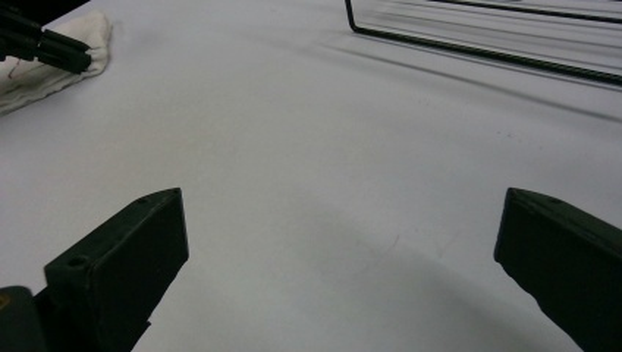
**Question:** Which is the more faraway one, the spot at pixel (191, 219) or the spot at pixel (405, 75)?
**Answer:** The spot at pixel (405, 75).

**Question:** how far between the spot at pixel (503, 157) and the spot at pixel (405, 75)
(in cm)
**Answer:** Around 8.5 centimetres.

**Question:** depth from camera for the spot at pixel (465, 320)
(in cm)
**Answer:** Around 11.7 centimetres.

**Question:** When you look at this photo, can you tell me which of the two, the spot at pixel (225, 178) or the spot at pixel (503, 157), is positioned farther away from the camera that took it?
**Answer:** The spot at pixel (225, 178).

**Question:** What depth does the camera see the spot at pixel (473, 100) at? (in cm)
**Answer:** Around 18.2 centimetres.

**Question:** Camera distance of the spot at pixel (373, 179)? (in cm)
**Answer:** Around 16.6 centimetres.

